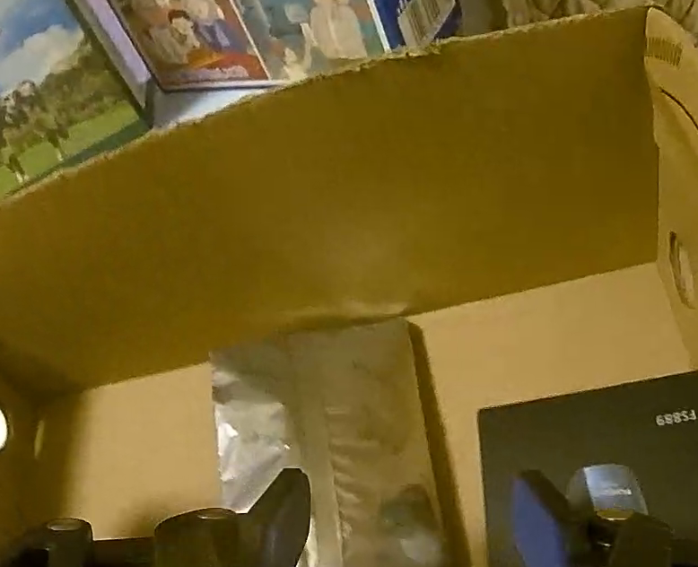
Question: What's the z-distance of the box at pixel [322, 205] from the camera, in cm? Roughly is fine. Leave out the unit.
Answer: 24

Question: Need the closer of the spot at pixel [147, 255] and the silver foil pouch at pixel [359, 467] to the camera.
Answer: silver foil pouch at pixel [359, 467]

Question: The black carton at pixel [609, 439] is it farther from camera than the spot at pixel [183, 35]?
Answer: no

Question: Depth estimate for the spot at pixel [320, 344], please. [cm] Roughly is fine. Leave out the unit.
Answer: 26

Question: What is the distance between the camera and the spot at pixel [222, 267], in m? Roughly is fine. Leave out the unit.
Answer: 0.26

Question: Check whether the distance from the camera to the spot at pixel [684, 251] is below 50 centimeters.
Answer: yes

